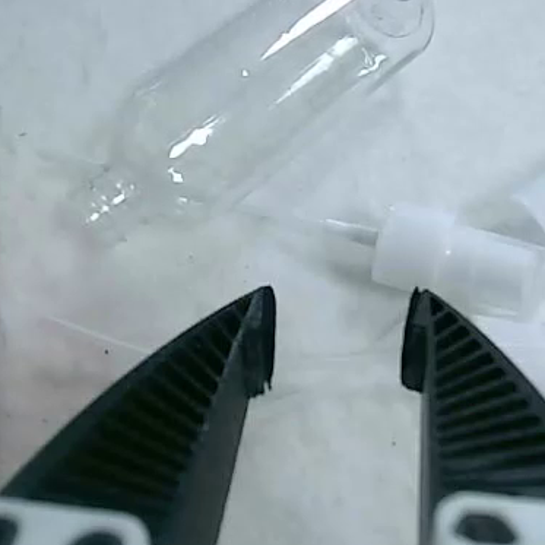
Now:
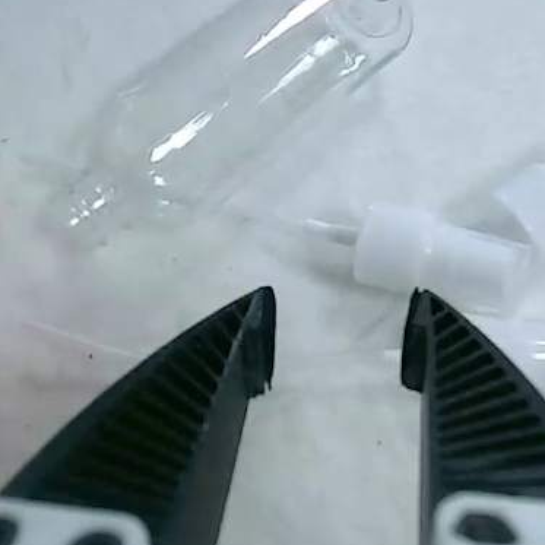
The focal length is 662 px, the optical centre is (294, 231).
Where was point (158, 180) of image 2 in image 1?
[176, 177]
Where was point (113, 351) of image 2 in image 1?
[129, 347]
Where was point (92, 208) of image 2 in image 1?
[112, 203]
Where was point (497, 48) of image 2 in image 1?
[517, 51]
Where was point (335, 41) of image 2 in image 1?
[354, 41]
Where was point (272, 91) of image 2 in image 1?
[291, 90]
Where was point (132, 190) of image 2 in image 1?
[151, 187]
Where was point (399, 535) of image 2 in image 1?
[414, 537]
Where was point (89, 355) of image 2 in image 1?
[105, 351]
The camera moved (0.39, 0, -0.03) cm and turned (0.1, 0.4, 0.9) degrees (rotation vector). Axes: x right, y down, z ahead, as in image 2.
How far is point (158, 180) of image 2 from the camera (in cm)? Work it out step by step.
In image 1: (176, 177)
Lens distortion: small
With the camera's turn undone = (176, 177) rotated by (-0.1, -0.4, -0.9) degrees = (170, 180)
Parallax in x = 170 − 158 = 12 px
Pixels from centre = 170 − 294 = -124 px
Depth = (focal length × move right − pixels from centre × move ahead) ÷ parallax = (662 × 0.39 − (-124) × (-0.03)) ÷ 12 = (258.18 − 3.72) ÷ 12 = 254.46 ÷ 12 = 21.2 cm
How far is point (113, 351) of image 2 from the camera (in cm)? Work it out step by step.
In image 1: (129, 347)
Lens distortion: small
With the camera's turn undone = (129, 347) rotated by (-0.1, -0.4, -0.9) degrees = (126, 351)
Parallax in x = 126 − 113 = 13 px
Pixels from centre = 126 − 294 = -168 px
Depth = (focal length × move right − pixels from centre × move ahead) ÷ parallax = (662 × 0.39 − (-168) × (-0.03)) ÷ 13 = (258.18 − 5.04) ÷ 13 = 253.14 ÷ 13 = 19.5 cm
